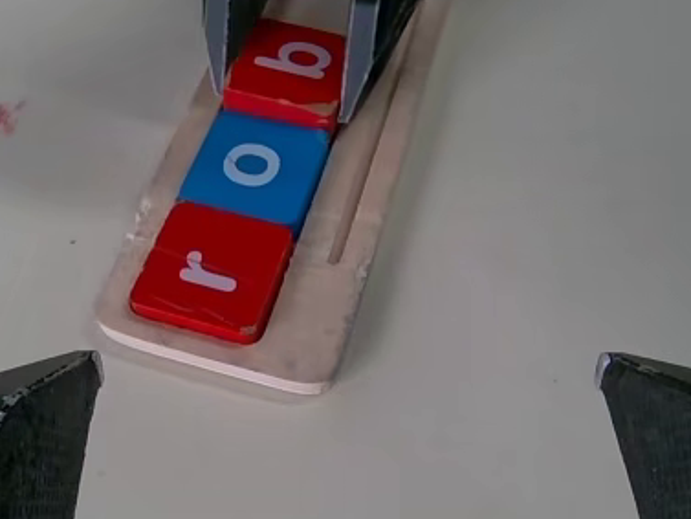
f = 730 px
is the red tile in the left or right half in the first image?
left

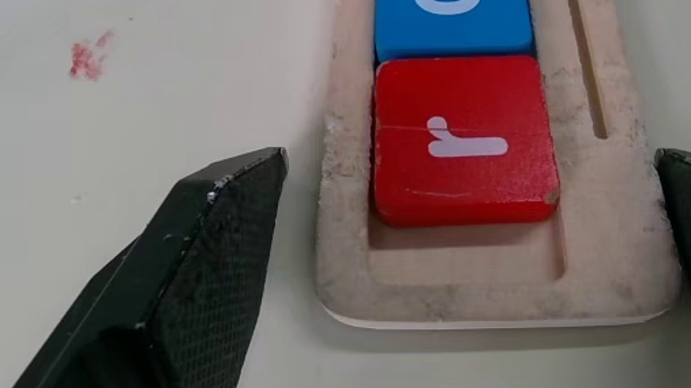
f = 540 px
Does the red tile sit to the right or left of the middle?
right

